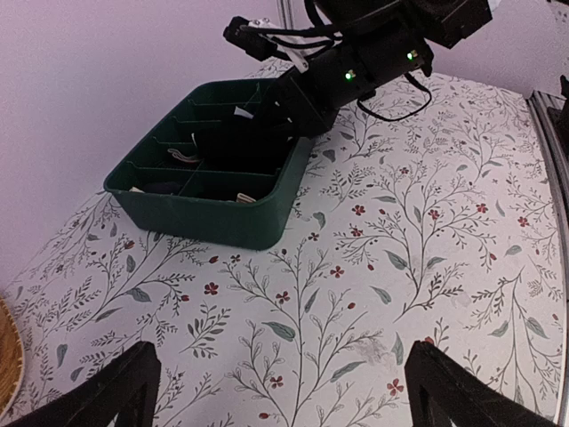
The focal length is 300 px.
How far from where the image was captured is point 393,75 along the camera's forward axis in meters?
0.243

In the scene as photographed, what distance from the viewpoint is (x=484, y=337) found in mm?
228

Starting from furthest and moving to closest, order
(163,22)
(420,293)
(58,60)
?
(163,22), (58,60), (420,293)

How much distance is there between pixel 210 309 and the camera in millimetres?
298

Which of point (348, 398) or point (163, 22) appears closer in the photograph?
point (348, 398)

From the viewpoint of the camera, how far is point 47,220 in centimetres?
40.0

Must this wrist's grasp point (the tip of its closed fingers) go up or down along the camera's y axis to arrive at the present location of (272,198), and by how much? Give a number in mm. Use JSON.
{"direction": "up", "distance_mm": 62}

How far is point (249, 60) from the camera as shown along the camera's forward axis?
0.748 metres

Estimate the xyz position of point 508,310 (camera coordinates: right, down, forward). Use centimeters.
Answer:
(23.2, 10.3, 23.9)

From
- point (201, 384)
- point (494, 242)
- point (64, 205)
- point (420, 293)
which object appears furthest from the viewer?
point (64, 205)

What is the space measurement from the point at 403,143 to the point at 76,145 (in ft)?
1.767

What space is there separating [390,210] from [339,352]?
7.35 inches

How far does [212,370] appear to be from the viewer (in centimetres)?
25.0

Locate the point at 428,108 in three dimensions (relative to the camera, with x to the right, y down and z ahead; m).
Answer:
(0.288, -0.198, 0.525)

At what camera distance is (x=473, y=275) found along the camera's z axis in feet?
0.906

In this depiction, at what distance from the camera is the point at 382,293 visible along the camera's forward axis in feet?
0.930

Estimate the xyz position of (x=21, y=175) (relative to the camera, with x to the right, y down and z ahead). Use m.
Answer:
(-0.398, -0.051, 0.343)

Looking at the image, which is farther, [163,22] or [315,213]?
[163,22]

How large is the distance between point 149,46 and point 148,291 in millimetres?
445

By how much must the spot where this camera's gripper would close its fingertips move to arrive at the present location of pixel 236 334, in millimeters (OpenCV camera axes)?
(-44, 69, 181)

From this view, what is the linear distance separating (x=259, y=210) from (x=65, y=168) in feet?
1.189

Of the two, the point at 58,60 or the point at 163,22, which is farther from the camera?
the point at 163,22

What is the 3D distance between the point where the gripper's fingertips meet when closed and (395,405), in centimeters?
18.5

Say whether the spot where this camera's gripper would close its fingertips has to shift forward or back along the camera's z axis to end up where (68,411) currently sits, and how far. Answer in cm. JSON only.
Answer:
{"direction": "back", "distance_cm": 4.5}

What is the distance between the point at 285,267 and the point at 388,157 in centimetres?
23.4

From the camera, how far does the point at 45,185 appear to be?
385mm

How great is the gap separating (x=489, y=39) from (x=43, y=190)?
1000 millimetres
